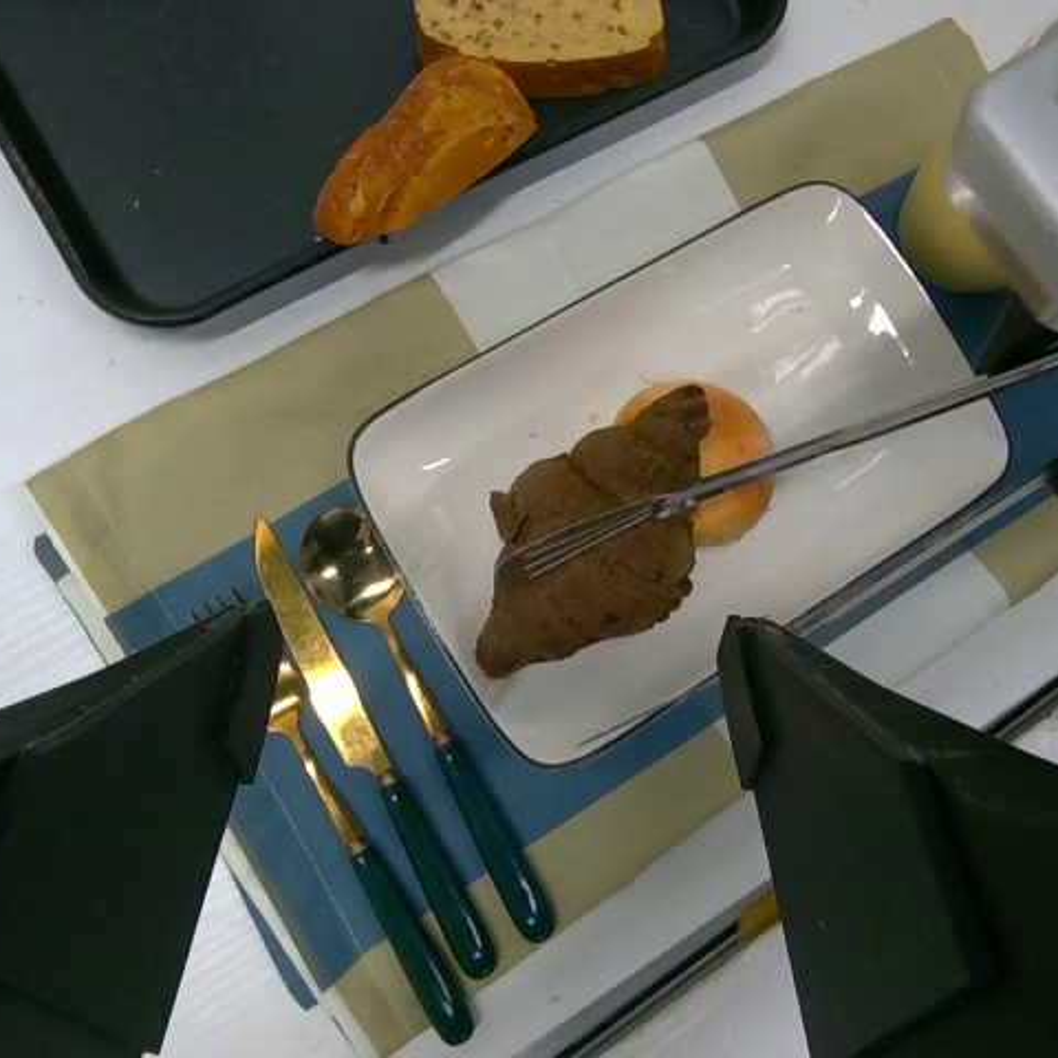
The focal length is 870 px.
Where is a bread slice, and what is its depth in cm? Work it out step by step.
Position in the image: (560, 49)
Edge pixels: (419, 49), (664, 49)
Apparent size = 664 - 419 = 245 px
True size ≈ 10.9 cm
Distance = focal length * true size / apparent size = 870 * 10.9 / 245 = 38.7 cm
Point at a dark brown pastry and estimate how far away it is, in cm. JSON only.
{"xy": [629, 583], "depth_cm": 27.6}
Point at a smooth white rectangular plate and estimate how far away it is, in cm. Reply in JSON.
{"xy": [790, 307], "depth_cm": 37.4}
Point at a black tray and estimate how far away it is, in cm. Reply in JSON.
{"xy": [173, 133], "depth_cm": 36.4}
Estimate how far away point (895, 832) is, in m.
0.086
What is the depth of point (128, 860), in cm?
10.2
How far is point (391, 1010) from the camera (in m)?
0.326
